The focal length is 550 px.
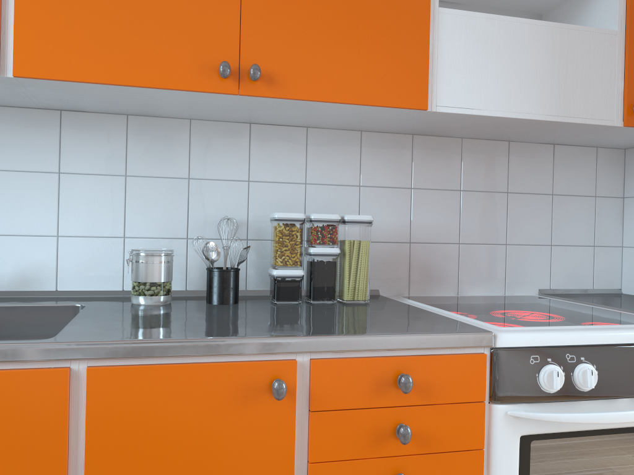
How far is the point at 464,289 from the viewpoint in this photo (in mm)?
1929

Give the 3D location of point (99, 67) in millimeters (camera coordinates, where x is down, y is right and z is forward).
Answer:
(-389, -476, 1297)

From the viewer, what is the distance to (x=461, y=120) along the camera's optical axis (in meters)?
1.63

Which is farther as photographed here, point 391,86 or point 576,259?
point 576,259

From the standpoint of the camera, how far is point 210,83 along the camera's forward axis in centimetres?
136

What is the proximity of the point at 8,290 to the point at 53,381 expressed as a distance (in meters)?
0.72

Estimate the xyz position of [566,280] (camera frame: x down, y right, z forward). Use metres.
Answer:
(0.18, 0.98, 2.03)

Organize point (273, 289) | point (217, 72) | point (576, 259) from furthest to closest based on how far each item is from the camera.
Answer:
point (576, 259) → point (273, 289) → point (217, 72)

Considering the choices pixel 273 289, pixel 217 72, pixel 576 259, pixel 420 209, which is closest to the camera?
pixel 217 72

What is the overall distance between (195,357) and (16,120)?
0.99 meters

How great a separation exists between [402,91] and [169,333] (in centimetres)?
88

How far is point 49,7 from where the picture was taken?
1.27 meters

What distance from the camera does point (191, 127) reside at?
170 centimetres

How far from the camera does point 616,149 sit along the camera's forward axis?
2076mm

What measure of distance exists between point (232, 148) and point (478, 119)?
751 millimetres

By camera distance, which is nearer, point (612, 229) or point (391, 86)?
point (391, 86)

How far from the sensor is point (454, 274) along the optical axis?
75.6 inches

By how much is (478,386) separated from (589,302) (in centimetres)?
81

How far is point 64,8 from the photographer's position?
1277mm

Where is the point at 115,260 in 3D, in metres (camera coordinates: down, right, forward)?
(0.09, -0.56, 1.65)

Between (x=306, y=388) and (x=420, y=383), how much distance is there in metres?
0.25

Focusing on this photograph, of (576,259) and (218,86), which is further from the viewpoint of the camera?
(576,259)

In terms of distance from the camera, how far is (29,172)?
1596 mm
